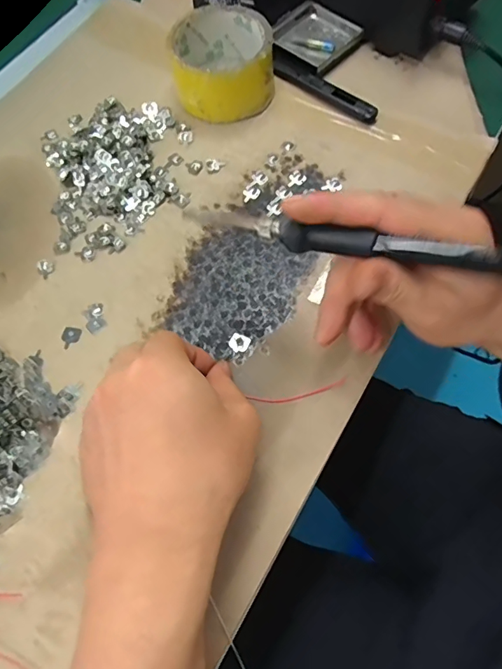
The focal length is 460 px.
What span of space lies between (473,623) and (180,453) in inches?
13.20

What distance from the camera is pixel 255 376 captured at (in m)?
0.308

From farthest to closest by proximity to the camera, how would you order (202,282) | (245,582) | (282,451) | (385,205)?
(202,282) > (282,451) > (245,582) > (385,205)

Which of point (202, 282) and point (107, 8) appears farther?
point (107, 8)

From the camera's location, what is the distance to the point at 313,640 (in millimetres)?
403

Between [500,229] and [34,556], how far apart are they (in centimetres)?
123.7

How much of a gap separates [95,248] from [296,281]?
6.18 inches

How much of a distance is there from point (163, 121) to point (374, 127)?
0.183 metres

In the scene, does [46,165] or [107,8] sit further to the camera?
[107,8]

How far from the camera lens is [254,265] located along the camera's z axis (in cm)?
34.4

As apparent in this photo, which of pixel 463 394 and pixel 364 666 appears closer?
pixel 364 666

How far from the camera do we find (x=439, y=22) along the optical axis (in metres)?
0.394

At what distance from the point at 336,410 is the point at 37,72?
1.393 ft

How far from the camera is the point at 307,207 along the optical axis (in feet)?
0.737

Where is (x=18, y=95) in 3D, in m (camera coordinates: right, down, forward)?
(-0.218, -0.225, 0.432)

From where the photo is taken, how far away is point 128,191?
368 mm

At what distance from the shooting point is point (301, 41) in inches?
16.95

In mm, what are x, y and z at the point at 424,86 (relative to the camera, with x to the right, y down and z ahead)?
(155, -222, 409)

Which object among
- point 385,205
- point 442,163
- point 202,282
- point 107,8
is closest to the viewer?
point 385,205

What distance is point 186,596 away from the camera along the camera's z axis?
188 millimetres

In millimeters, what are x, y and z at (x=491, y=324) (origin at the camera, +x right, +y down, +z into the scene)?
(135, -6, 255)

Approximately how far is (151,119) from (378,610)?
0.480 meters

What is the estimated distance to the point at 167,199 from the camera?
370mm
